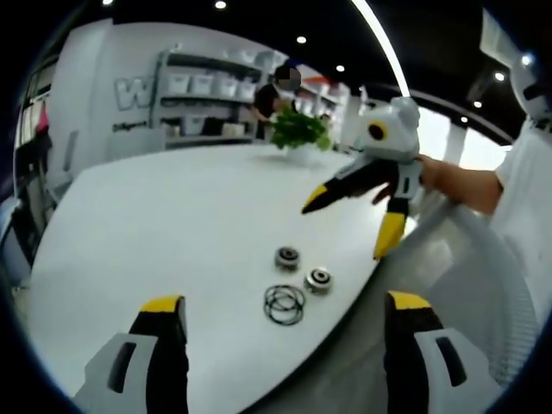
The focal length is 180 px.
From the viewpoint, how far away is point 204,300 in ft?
0.66

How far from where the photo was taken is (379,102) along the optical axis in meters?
3.83

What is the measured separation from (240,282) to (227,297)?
0.03 meters

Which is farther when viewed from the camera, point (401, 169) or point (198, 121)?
point (198, 121)

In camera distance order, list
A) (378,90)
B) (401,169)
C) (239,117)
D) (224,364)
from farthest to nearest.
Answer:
(378,90)
(239,117)
(401,169)
(224,364)

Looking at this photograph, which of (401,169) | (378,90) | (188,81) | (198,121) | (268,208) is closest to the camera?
(401,169)

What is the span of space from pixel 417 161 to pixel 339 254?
0.22 meters

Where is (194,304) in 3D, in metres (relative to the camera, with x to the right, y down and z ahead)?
(-0.109, 0.117, 0.190)

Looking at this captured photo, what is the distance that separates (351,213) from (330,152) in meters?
1.43

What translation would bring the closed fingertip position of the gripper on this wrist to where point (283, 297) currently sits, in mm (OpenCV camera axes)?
(-1, 58, 113)

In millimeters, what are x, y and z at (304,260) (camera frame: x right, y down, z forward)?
(40, 83, 305)

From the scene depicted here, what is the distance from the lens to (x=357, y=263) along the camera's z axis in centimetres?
31.2

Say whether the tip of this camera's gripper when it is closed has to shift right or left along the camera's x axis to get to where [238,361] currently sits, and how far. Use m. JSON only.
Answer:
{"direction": "left", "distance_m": 0.048}

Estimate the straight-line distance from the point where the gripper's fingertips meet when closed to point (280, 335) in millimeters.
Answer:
105

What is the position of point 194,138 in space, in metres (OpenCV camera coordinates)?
(-1.060, -0.897, 1.933)

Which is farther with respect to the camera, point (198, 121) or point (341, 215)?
point (198, 121)

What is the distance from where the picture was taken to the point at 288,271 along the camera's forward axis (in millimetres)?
275

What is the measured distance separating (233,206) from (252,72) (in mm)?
2605

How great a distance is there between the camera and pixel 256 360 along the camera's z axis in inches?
5.66

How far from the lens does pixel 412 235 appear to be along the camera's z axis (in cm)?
29.8

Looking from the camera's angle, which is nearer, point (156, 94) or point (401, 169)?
point (401, 169)

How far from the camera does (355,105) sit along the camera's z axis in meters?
3.95

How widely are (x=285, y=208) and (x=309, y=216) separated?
2.53 inches

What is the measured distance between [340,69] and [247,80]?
250.4cm

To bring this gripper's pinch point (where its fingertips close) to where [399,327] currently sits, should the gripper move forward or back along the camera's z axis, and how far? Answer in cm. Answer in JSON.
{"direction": "back", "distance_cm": 5.3}

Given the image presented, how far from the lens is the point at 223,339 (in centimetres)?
16.0

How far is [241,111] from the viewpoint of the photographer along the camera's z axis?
256.1 cm
